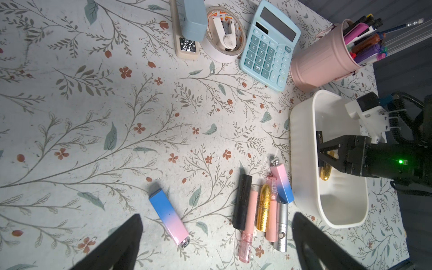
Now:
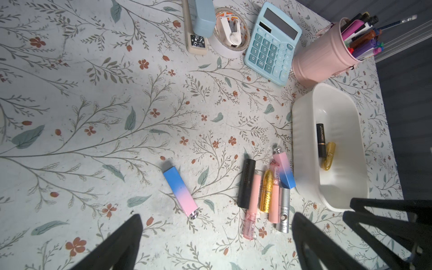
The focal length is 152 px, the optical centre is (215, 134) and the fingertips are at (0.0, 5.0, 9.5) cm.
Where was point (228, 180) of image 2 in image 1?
[222, 199]
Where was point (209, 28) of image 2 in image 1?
[200, 32]
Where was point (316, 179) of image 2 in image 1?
[314, 192]
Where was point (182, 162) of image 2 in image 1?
[172, 182]
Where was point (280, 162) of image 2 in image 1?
[278, 174]
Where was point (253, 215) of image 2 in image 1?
[250, 235]
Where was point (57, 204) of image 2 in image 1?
[22, 244]
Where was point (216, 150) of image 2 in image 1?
[210, 166]
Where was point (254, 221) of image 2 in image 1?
[250, 242]
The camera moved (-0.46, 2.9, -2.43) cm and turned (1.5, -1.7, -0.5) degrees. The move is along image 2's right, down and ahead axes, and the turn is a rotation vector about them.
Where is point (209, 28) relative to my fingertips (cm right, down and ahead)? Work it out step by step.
Match in image 1: (200, 32)
Lens distortion: small, but non-square pixels can throw off triangulation
Depth by eye ≈ 24.5 cm
Right of the camera ≈ -1.0 cm
Down from the camera ≈ -16.1 cm
From the fingertips = (right, down, depth) - fingertips = (-1.0, -16.1, 24.5) - (0.0, 5.0, 9.5) = (-1.0, -21.1, 15.0) cm
Between the fingers? no
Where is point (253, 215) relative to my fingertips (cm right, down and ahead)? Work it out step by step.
Match in image 1: (250, 235)
Lens distortion: small
Corrected for the turn = (250, 235) rotated by (-1.5, 1.7, 0.5) degrees = (255, 242)
Disparity in y = 242 - 215 = 27 px
Pixels from centre = 242 - 134 = 108 px
Depth = (focal length × move down - pixels from centre × move ahead) / disparity = (152 × 2.9 - 108 × (-2.43)) / 27 = (440.8 - (-262.44)) / 27 = 703.24 / 27 = 26.0 cm
Right of the camera ≈ 6.5 cm
Down from the camera ≈ 12.9 cm
From the fingertips = (right, down, depth) - fingertips = (6.5, 12.9, 26.0) - (0.0, 5.0, 9.5) = (6.5, 7.9, 16.5) cm
Between the fingers? no
